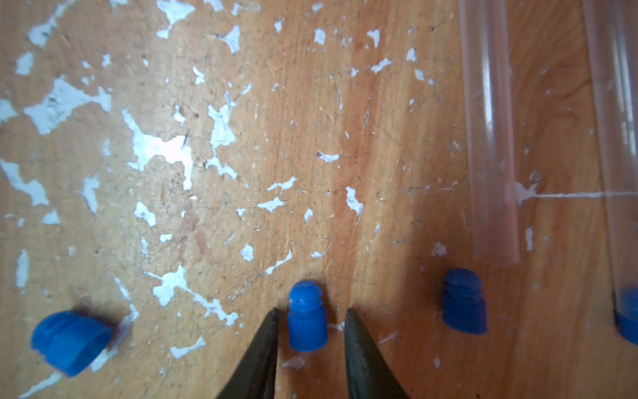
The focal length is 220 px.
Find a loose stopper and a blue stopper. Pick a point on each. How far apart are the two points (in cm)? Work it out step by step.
Loose stopper: pixel (464, 300), depth ≈ 9.1 cm
Blue stopper: pixel (308, 321), depth ≈ 8.8 cm
Difference in the image plane ≈ 6.4 cm
Depth difference = 9.1 - 8.8 = 0.3 cm
Straight-line distance = √(difference in the image plane² + depth difference²) = √(6.4² + 0.3²) = 6.4 cm
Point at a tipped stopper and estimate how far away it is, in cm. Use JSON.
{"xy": [69, 341], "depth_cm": 8.2}
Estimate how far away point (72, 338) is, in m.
0.083
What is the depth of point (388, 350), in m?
0.103
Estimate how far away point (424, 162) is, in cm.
9.8
